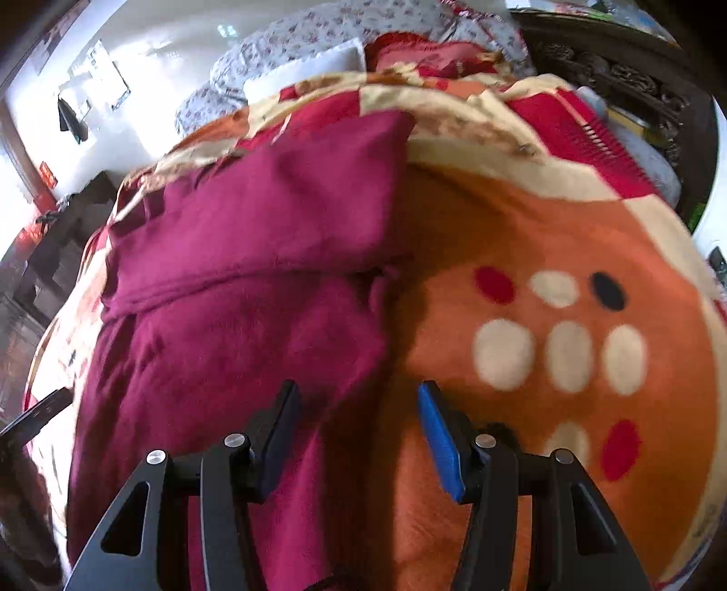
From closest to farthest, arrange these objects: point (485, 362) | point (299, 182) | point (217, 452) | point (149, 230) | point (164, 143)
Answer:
point (217, 452) → point (485, 362) → point (299, 182) → point (149, 230) → point (164, 143)

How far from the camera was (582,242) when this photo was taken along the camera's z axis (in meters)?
0.149

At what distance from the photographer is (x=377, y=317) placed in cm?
14.0

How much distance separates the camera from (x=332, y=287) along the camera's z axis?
15.2cm

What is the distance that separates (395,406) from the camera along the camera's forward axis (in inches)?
4.65

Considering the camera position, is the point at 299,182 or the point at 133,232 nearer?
the point at 299,182

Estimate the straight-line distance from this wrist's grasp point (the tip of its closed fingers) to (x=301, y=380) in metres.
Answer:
0.030

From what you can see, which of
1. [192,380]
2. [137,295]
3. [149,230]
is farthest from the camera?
[149,230]

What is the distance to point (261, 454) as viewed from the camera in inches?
2.78

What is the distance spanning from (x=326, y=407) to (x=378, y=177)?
0.437ft

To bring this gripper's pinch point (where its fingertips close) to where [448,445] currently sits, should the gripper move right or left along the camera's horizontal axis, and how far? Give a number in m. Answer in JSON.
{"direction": "right", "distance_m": 0.027}

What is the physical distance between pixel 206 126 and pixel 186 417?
64.2 cm

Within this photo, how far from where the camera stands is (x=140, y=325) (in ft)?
0.652

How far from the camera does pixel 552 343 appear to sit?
0.379 ft

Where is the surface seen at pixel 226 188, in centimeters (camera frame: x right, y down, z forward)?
(-11.5, -10.9, 20.7)

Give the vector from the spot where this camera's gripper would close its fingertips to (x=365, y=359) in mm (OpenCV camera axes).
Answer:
(2, -15, 1)

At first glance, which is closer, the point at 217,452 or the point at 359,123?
the point at 217,452

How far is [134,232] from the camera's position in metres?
0.248

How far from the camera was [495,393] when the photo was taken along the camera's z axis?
10.9 cm

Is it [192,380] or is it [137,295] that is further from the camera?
[137,295]

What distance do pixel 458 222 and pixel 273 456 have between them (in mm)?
175

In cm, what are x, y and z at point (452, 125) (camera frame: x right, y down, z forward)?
(12.1, -24.2, 28.5)

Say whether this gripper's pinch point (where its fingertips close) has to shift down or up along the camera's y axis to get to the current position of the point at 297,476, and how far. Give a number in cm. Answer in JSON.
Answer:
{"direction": "down", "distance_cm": 3.5}

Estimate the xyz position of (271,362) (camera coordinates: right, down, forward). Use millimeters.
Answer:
(-46, 26, 143)

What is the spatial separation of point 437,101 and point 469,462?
43.4cm

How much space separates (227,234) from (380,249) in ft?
0.376

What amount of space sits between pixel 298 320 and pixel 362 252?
50mm
